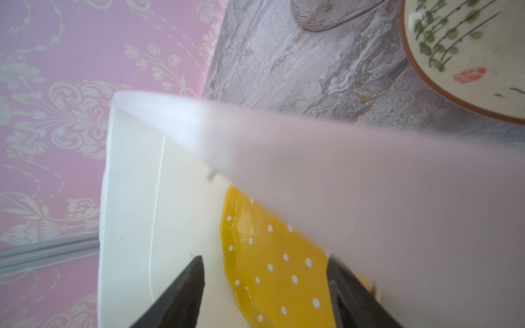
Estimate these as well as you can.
(1) Say whether the paler yellow plate seen at <276, 264> is less than 29 cm from the pincer tips.
A. Yes
B. No
Solution: A
(2) Report fingertip-to-pale plate seen at <463, 38> range.
A. 20 cm
B. 42 cm
Solution: A
